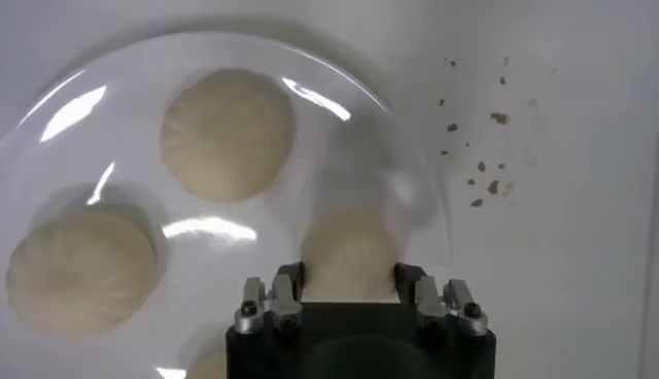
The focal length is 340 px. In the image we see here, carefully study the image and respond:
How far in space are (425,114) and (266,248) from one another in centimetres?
16.7

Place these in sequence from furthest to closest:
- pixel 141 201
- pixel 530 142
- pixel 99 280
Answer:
pixel 530 142
pixel 141 201
pixel 99 280

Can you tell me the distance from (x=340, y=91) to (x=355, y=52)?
37mm

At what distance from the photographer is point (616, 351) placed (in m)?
0.311

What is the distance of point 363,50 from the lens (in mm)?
263

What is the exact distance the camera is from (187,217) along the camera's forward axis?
25.6 cm

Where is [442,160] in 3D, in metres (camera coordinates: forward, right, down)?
(0.278, 0.090, -0.025)

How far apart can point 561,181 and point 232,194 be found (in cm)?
27.6

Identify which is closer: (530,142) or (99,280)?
(99,280)

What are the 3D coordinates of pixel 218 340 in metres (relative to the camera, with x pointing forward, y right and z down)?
(0.272, -0.093, 0.121)

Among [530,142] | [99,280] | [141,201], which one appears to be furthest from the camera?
[530,142]

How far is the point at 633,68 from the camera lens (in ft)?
0.953

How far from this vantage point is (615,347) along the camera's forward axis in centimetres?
31.0

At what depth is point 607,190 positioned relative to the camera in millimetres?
297

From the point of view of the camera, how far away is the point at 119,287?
229 mm

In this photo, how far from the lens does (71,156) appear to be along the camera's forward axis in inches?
9.23

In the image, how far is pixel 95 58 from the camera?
239 mm

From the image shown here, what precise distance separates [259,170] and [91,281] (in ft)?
0.438

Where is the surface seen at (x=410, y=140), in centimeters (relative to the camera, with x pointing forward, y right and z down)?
(26.7, 6.1, -4.0)

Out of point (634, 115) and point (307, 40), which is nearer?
point (307, 40)

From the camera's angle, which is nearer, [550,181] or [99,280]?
[99,280]

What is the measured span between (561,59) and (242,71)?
26.3 cm

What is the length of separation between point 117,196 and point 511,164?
12.38 inches
